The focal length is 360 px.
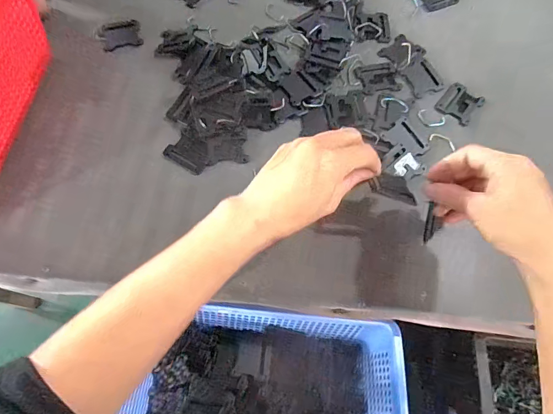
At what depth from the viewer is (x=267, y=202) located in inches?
10.75

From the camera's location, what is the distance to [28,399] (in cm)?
21.1

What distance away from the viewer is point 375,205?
0.405 meters

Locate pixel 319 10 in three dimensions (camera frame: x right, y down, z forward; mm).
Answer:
(59, -275, 513)

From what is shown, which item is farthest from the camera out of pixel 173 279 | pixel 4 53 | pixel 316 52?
pixel 316 52

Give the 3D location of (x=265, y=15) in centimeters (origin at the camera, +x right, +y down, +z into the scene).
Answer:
(-1.6, -27.1, 51.2)

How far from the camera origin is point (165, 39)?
1.575 ft

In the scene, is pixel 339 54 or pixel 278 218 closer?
pixel 278 218

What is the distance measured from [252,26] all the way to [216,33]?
52mm

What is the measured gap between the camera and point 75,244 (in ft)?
1.202

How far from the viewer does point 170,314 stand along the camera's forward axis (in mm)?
256

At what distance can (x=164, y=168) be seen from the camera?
405mm

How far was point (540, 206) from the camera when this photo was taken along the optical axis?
273mm

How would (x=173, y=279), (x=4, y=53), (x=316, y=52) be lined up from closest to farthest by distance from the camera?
(x=173, y=279)
(x=4, y=53)
(x=316, y=52)

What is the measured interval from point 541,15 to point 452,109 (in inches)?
7.72

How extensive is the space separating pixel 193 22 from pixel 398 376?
1.650 ft

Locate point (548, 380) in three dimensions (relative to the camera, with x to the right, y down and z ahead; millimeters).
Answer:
(187, 120, 264)

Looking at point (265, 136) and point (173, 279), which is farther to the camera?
point (265, 136)

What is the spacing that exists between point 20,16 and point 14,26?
0.69 inches

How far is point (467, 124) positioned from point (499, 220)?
0.214 meters

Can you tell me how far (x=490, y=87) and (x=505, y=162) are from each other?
0.747ft

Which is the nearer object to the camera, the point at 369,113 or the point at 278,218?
the point at 278,218

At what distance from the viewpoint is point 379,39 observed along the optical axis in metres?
0.498
